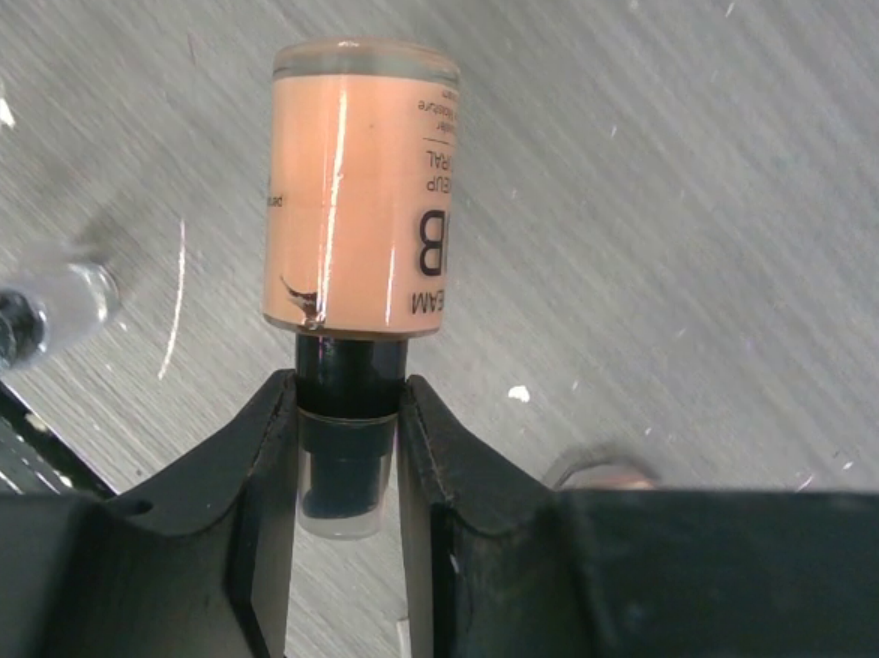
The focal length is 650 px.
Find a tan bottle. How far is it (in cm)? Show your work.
Position in the image: (365, 89)
Endpoints: (353, 336), (368, 39)
Apparent span = √((368 − 353)² + (336 − 39)²) = 297 px
Real span ≈ 5.2 cm
Depth = focal length × real span ÷ apparent span = 650 × 5.2 ÷ 297 = 11.4 cm
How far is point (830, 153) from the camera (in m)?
0.296
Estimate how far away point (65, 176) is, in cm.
30.6
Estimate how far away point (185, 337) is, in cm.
32.0
